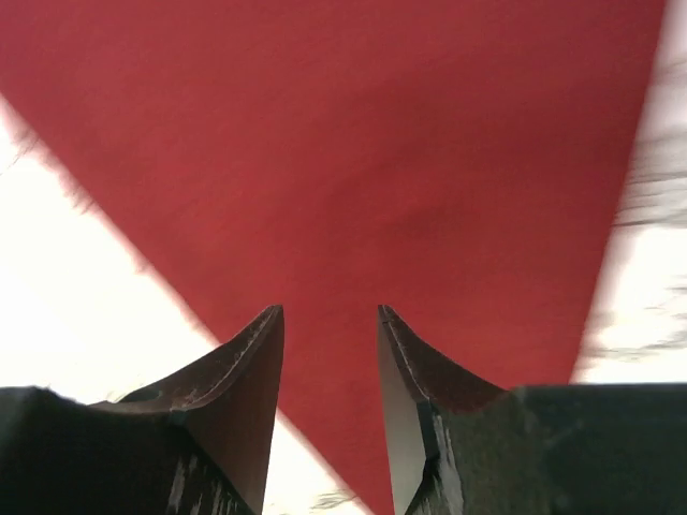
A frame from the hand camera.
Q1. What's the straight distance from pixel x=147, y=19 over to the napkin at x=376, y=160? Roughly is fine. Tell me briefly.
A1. Around 14 cm, point to point.

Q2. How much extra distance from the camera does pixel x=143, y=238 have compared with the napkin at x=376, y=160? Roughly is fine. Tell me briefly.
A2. 5 cm, approximately.

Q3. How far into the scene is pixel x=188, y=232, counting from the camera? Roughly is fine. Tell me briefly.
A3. Estimated at 25 cm.

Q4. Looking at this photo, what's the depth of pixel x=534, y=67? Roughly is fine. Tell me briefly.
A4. About 18 cm from the camera.

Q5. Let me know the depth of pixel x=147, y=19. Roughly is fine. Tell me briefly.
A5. Pixel x=147, y=19 sits about 21 cm away.

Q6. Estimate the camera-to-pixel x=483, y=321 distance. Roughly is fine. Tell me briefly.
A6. About 23 cm from the camera.

